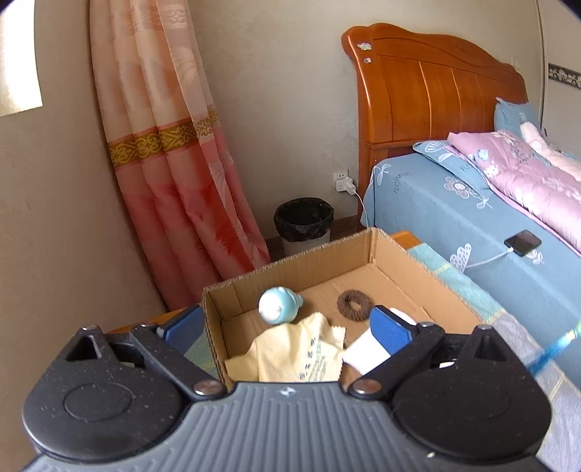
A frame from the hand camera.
Question: So is the point at (472, 114) further from the camera than 71 inches, would you say? (yes/no)
Answer: no

Question: Does the camera see the point at (427, 196) from a shorter distance than the point at (253, 236)? (yes/no)
Answer: yes

Question: What's the 3D distance the point at (427, 196) to the point at (472, 114) (inches)? A rough figure will do. Leave out the unit.
Answer: 33

Question: From where the camera is, is the point at (344, 378) the more distant one compared to the point at (376, 38)? (yes/no)
Answer: no

